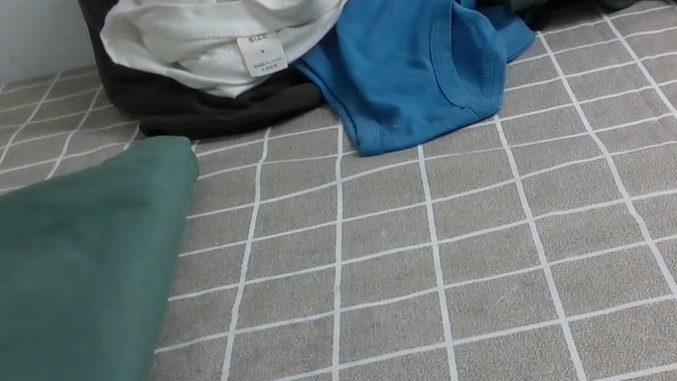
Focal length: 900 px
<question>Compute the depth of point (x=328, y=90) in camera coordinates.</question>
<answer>59.1 cm</answer>
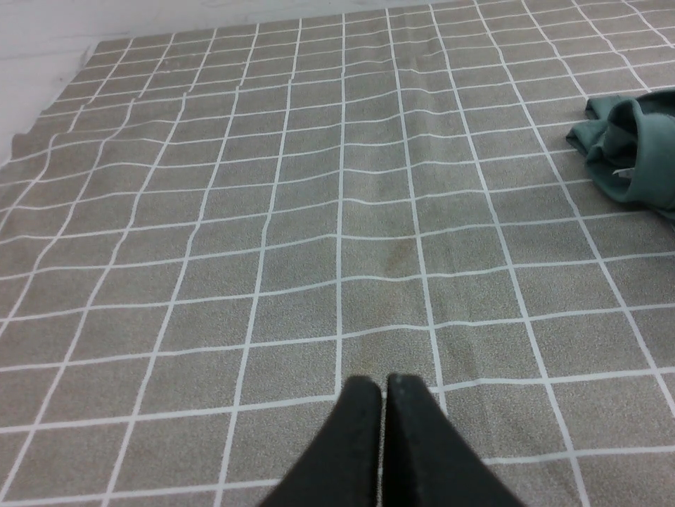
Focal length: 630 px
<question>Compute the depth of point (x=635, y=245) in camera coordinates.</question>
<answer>34.2 cm</answer>
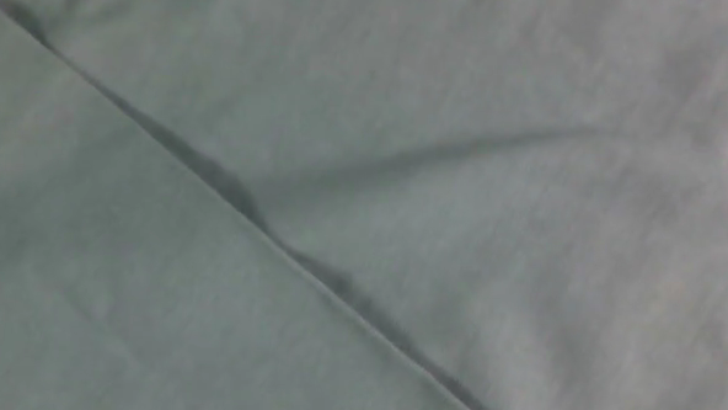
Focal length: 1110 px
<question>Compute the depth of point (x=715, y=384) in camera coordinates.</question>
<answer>28.5 cm</answer>
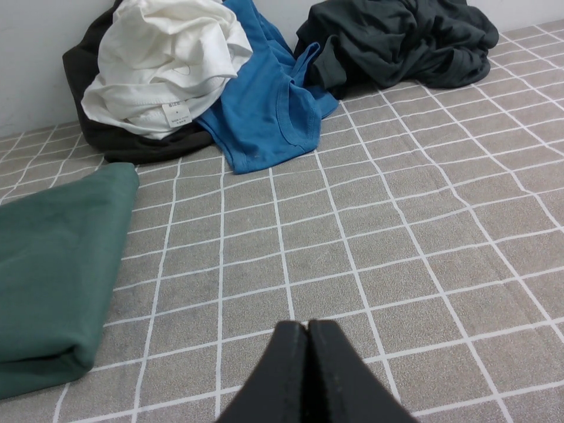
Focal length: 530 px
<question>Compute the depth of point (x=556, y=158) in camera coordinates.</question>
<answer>43.1 cm</answer>
